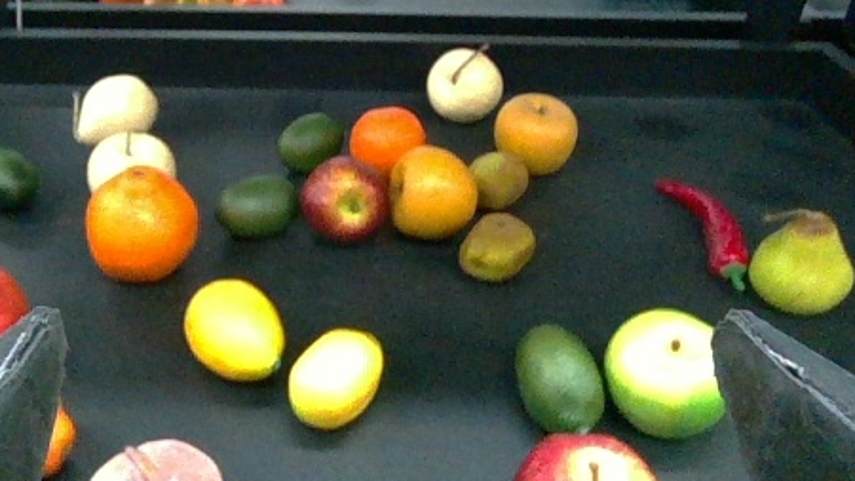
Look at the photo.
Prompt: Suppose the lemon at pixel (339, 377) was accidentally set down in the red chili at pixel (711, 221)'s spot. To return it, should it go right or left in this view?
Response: Left

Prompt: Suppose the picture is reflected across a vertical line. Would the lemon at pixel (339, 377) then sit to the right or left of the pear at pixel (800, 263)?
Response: Right

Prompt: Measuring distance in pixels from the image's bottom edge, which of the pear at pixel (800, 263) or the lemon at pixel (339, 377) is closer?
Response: The lemon

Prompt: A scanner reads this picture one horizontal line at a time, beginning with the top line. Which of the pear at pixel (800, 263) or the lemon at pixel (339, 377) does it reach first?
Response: The pear

